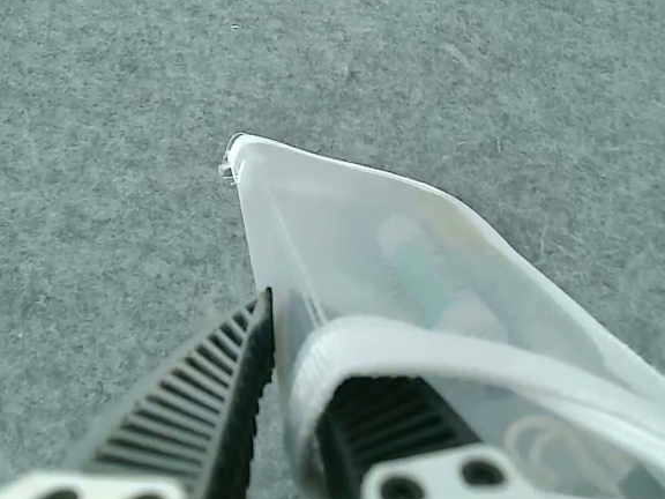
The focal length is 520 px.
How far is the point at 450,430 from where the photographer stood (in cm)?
9.2

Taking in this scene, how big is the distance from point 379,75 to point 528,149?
0.320ft

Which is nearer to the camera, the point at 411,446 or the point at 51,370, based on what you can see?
the point at 411,446

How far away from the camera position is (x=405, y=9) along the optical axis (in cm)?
32.8

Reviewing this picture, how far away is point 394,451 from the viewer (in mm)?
89

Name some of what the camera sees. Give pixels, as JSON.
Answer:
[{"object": "pouch", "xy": [425, 263]}]

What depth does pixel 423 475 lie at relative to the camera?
75mm

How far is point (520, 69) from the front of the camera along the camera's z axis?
32.2 centimetres

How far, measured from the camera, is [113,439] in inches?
3.46

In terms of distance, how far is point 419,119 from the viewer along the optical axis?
30.4 cm

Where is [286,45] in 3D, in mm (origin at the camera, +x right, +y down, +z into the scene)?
(-27, -121, 311)

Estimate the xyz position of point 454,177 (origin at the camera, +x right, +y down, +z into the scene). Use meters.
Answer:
(0.069, -0.041, 0.294)

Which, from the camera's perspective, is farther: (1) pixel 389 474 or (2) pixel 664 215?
(2) pixel 664 215

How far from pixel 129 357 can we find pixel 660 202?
11.86 inches

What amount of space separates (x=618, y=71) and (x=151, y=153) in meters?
0.29

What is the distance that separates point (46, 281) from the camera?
0.26 m

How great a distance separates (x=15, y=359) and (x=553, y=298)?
0.867 ft

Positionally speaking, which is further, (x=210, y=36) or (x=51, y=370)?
(x=210, y=36)
